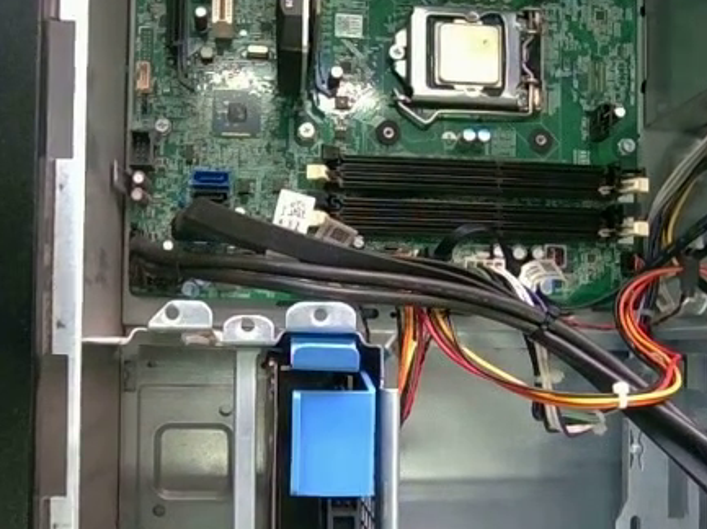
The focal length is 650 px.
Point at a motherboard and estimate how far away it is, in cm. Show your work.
Position in the image: (379, 92)
Edge pixels: (129, 120), (639, 120)
Size in the image = 639 - 129 = 510 px
True size ≈ 24.6 cm
Depth = focal length · true size / size in the image = 650 · 24.6 / 510 = 31.4 cm
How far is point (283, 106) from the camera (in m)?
0.301
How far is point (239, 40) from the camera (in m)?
0.300
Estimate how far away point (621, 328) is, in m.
0.275
